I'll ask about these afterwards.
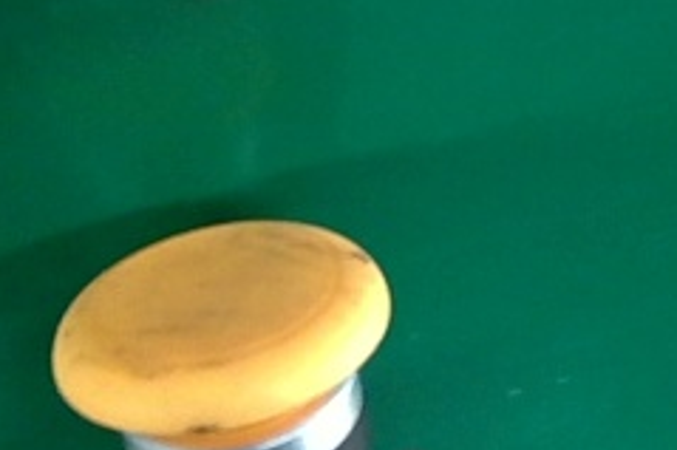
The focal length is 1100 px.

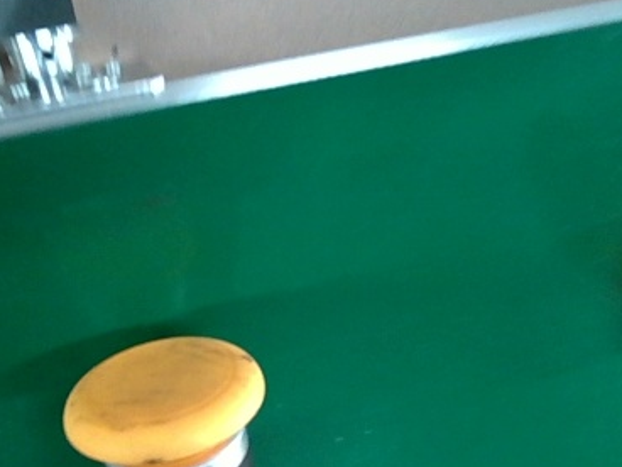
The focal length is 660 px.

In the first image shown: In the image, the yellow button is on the left.
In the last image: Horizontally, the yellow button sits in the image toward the left.
